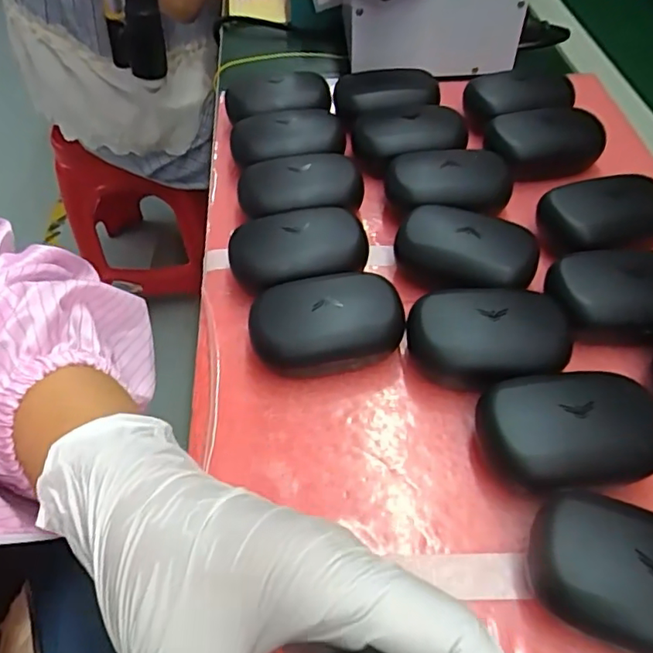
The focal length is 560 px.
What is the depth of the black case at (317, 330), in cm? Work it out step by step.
Opposite edges: (249, 338), (404, 312)
Physical span ≈ 8.9 cm
Span in the image = √((404 − 249)² + (338 − 312)²) = 157 px
Distance = focal length × physical span ÷ span in the image = 560 × 8.9 ÷ 157 = 31.7 cm
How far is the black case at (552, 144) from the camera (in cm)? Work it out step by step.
Opposite edges: (485, 148), (605, 133)
Physical span ≈ 9.2 cm
Span in the image = √((605 − 485)² + (148 − 133)²) = 121 px
Distance = focal length × physical span ÷ span in the image = 560 × 9.2 ÷ 121 = 42.6 cm
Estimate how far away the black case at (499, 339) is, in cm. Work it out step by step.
Opposite edges: (406, 339), (572, 339)
Physical span ≈ 9.1 cm
Span in the image = 572 − 406 = 166 px
Distance = focal length × physical span ÷ span in the image = 560 × 9.1 ÷ 166 = 30.7 cm
